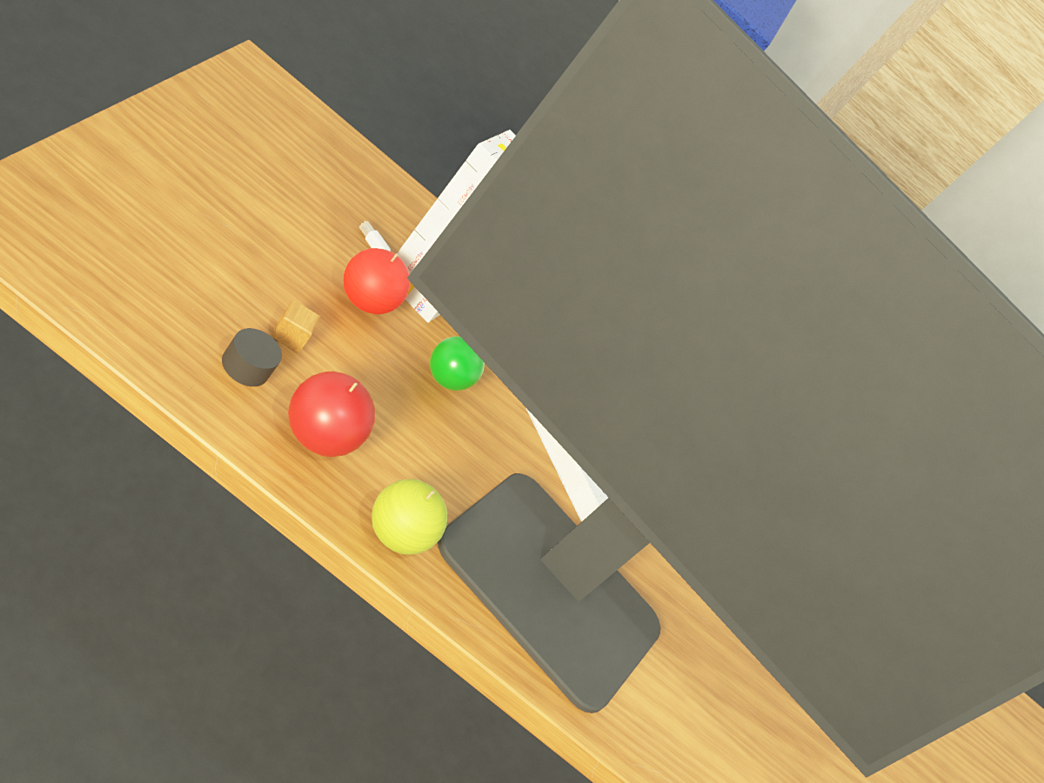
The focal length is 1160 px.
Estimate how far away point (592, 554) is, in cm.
108.8
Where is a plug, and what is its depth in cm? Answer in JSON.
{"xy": [373, 237], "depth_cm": 128.1}
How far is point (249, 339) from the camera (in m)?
1.051
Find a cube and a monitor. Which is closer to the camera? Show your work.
Cube: at (295, 326), depth ≈ 109.7 cm
Monitor: at (748, 393), depth ≈ 94.0 cm
Comparison: 94.0 < 109.7
Answer: monitor
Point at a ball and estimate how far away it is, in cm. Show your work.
Location: (455, 364)
Edge pixels: (436, 346), (472, 385)
Size in pixels = √((472 − 436)² + (385 − 346)²) = 53 px
Real size ≈ 5.4 cm
Depth = focal length × real size / size in pixels = 1160 × 5.4 / 53 = 118.2 cm
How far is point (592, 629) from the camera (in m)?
1.104
